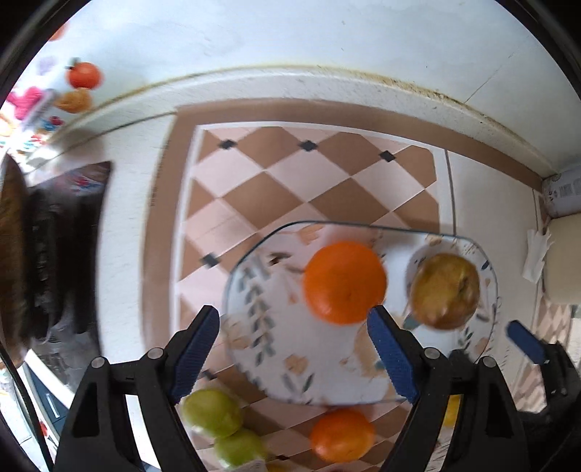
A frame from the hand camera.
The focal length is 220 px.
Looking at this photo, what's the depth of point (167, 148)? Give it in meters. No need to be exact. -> around 0.21 meters
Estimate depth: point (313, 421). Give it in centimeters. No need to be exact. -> around 18 centimeters
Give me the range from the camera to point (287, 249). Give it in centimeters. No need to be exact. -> around 18 centimeters
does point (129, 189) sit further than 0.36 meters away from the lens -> nope
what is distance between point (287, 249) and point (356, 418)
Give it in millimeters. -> around 174 millimeters
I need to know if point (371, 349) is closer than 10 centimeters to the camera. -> nope
